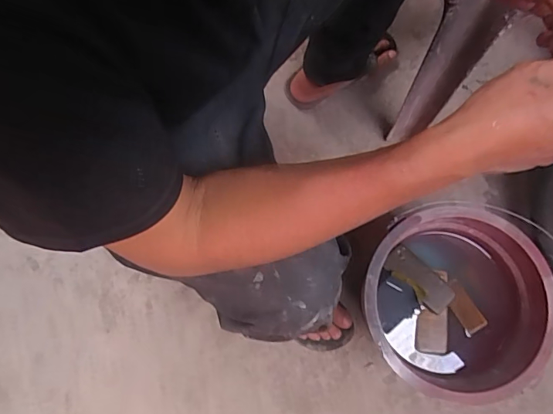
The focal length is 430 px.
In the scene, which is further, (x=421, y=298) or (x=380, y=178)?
(x=421, y=298)

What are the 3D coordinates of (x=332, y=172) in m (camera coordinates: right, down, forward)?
(0.041, -0.025, 0.313)

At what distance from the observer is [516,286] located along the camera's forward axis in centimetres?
67.8

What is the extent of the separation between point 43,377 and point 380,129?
2.636ft

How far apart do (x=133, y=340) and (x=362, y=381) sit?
1.414 ft

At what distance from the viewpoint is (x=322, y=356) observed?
803 mm

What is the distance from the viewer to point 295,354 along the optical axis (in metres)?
0.804

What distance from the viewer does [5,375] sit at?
77.5 centimetres

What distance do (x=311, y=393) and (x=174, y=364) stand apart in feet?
0.841

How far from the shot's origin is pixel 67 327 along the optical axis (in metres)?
0.798

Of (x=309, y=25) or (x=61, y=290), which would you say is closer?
(x=309, y=25)

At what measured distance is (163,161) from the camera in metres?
0.289

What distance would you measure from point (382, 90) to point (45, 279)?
30.48 inches

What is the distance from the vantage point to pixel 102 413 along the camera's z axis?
2.530 feet

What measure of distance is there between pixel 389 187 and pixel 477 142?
6.5 centimetres

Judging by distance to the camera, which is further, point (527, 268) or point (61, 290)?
point (61, 290)

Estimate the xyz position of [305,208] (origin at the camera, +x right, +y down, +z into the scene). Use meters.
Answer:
(0.021, 0.001, 0.310)

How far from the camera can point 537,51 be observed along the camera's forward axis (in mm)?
890

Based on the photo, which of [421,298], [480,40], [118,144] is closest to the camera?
[118,144]

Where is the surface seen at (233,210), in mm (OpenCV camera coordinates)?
(-32, 3, 317)

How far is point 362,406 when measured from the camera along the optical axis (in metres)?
0.783

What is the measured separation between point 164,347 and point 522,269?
0.627 metres

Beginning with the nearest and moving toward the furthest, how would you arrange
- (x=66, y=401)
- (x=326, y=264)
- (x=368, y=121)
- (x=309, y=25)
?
(x=326, y=264) < (x=309, y=25) < (x=66, y=401) < (x=368, y=121)
